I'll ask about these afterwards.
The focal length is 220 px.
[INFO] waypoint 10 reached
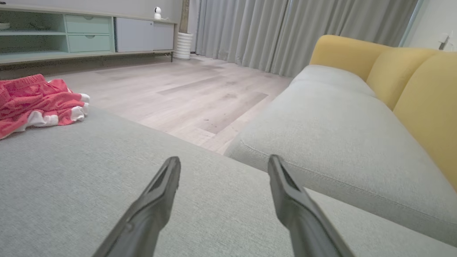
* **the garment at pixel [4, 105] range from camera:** 32.3 cm.
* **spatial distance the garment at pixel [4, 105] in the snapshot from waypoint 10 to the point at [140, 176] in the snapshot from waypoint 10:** 26.0 cm.
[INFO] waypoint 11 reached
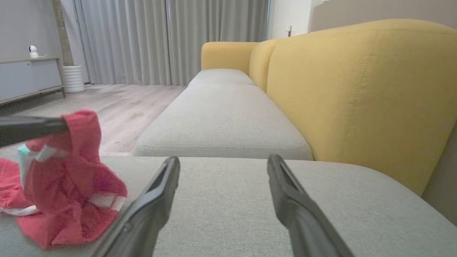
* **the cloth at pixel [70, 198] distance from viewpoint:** 24.2 cm.
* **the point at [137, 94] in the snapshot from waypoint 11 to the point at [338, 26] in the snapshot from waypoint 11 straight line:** 252.3 cm.
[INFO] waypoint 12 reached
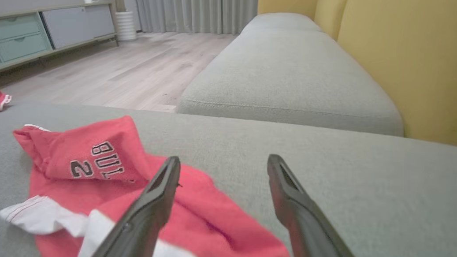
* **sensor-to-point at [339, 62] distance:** 72.7 cm.
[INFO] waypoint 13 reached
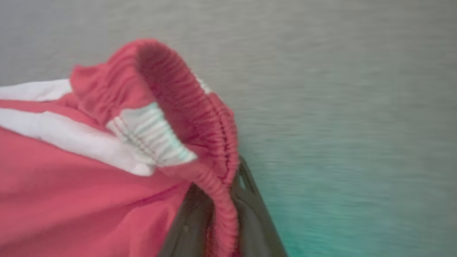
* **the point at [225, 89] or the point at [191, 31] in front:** The point at [225, 89].
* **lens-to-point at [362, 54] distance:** 12.4 cm.
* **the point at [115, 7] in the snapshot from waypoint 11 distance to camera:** 337.2 cm.
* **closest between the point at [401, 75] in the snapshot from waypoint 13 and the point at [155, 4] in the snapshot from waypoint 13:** The point at [401, 75] in the snapshot from waypoint 13.
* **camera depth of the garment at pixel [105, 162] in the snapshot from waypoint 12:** 18.7 cm.
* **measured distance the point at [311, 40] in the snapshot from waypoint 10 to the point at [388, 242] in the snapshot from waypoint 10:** 347.1 cm.
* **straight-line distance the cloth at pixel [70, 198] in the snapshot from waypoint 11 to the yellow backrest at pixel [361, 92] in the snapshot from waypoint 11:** 61.0 cm.
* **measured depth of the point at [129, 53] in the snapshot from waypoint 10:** 230.7 cm.
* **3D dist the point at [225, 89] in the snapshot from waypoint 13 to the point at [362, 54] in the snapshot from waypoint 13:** 7.8 cm.
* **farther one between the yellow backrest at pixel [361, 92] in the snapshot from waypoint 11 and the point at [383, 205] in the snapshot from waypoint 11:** The yellow backrest at pixel [361, 92] in the snapshot from waypoint 11.
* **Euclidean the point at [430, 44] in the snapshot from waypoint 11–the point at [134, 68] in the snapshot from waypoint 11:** 385.0 cm.
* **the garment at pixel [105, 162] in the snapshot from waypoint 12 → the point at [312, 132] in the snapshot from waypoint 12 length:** 28.5 cm.
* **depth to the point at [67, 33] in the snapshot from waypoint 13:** 19.1 cm.
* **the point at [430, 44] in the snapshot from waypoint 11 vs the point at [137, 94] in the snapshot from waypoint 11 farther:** The point at [137, 94] in the snapshot from waypoint 11.
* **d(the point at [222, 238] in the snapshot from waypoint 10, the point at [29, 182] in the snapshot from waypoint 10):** 24.3 cm.
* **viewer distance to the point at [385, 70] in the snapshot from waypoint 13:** 11.9 cm.
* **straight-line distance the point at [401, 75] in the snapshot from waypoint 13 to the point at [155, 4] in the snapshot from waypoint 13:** 17.3 cm.
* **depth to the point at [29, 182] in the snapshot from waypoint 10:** 24.5 cm.
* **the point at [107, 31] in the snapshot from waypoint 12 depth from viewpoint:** 258.6 cm.
